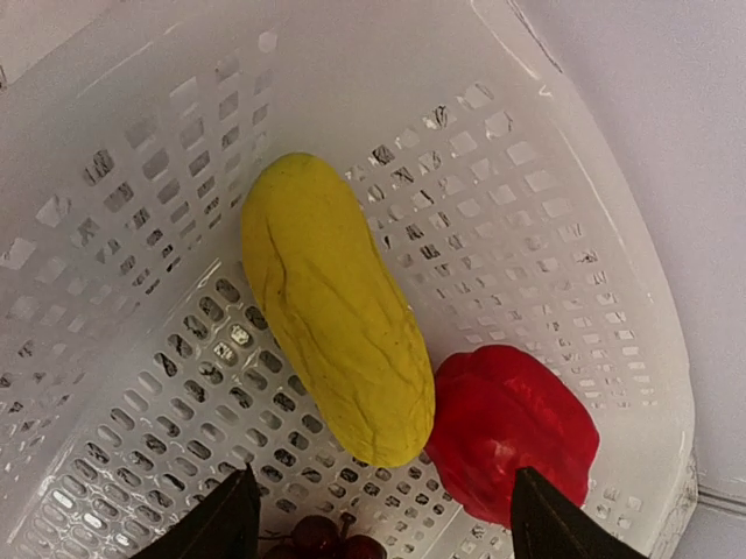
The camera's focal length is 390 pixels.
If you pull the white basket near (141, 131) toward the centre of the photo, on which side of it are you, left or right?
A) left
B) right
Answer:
B) right
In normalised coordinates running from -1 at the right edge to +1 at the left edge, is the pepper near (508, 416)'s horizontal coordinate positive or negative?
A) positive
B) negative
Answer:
B) negative
